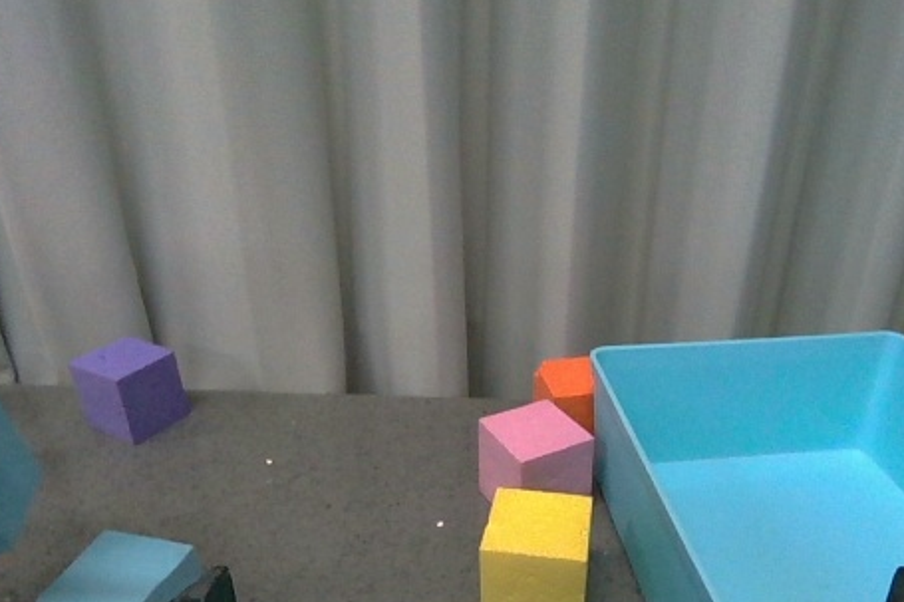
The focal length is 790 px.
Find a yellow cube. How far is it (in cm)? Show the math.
Location: (533, 551)
Edges: (482, 559), (587, 567)
Span in the image = sqrt((587 - 482)^2 + (567 - 559)^2) = 105 px
True span ≈ 5.7 cm
Depth = focal length * true span / span in the image = 790 * 5.7 / 105 = 42.9 cm
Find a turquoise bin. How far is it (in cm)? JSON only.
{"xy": [777, 471], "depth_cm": 60.2}
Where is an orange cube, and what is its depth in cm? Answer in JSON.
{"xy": [565, 380], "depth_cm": 61.1}
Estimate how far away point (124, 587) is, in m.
0.41
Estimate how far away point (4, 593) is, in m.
0.49
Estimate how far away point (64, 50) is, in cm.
57.5
